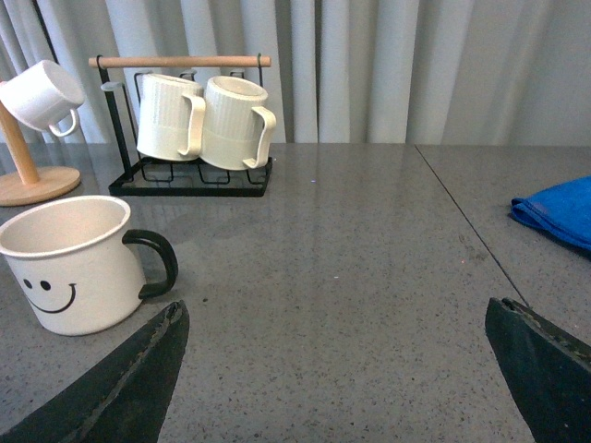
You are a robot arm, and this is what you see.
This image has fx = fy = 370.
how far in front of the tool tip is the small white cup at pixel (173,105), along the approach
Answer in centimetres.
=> 35.6 cm.
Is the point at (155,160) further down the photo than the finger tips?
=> No.
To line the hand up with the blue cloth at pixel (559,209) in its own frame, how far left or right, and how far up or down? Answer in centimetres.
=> 28.8 cm to the right and 12.1 cm down.
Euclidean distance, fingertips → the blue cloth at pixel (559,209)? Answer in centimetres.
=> 42.7 cm.
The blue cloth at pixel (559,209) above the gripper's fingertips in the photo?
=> Yes.
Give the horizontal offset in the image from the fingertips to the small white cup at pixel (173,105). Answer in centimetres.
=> 15.0 cm to the left.
